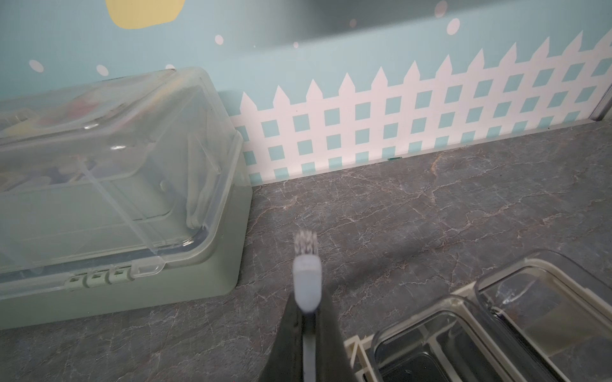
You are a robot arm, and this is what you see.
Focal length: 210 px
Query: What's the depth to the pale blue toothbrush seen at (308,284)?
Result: 7.9 centimetres
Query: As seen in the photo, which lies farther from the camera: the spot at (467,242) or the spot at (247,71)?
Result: the spot at (247,71)
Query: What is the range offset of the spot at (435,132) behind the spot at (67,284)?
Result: 28.0 centimetres
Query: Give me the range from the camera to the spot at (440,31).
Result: 35.1 centimetres
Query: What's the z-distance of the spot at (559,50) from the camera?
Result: 39.2 centimetres
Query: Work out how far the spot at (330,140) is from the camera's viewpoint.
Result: 43.8 centimetres
